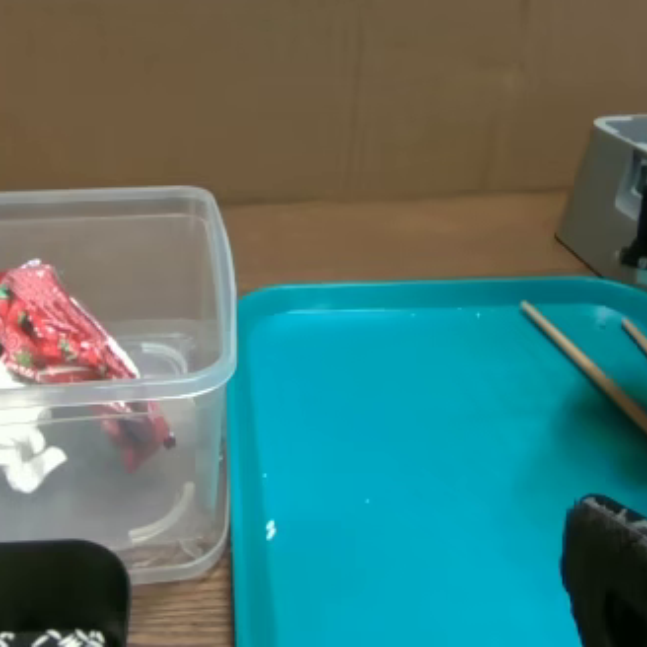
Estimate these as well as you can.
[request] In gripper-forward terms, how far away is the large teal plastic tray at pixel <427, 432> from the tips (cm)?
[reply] 20.5
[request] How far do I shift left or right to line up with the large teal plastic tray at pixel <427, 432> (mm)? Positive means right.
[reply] 89
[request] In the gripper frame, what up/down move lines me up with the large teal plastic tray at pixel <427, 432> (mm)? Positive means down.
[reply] 146
